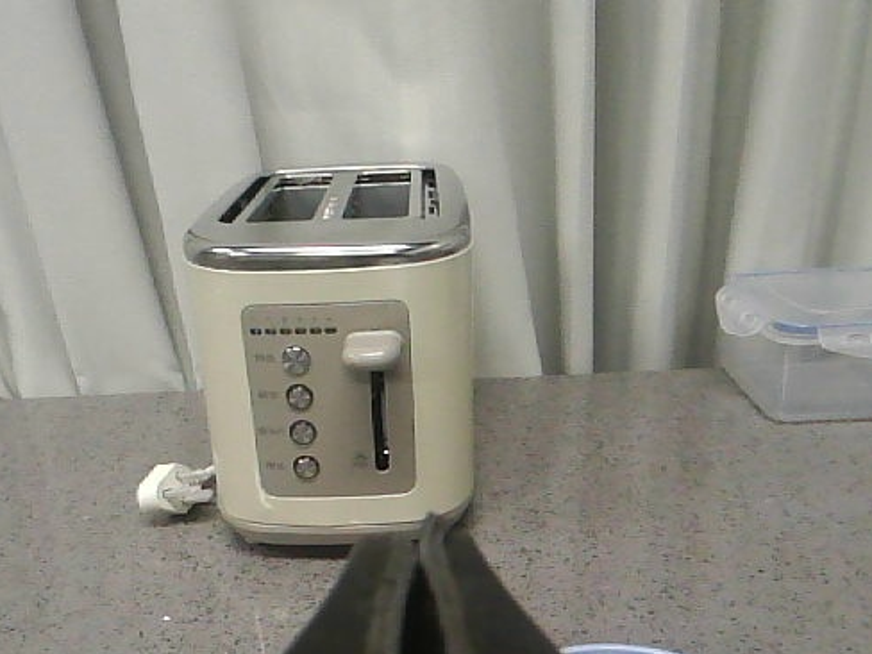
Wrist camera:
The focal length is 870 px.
Hey, how wide's the cream toaster? Answer in cm.
14.2cm
I'd like the distance from the camera to the cream toaster. Answer in cm.
41.8cm
